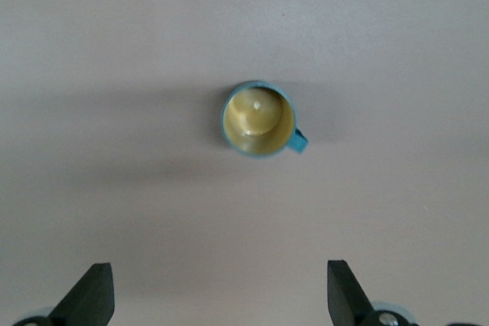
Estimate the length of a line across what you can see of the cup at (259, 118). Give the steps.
Real size: about 9.6 cm
Edges: (221, 123), (295, 114)
Apparent size = sqrt((295 - 221)^2 + (123 - 114)^2) = 75 px
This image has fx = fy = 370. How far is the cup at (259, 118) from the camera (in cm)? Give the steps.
Depth = focal length * real size / apparent size = 370 * 9.6 / 75 = 47.4 cm
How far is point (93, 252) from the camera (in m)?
0.54
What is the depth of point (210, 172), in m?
0.51
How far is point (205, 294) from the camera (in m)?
0.55
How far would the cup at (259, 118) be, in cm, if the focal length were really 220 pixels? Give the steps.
Depth = focal length * real size / apparent size = 220 * 9.6 / 75 = 28.2 cm
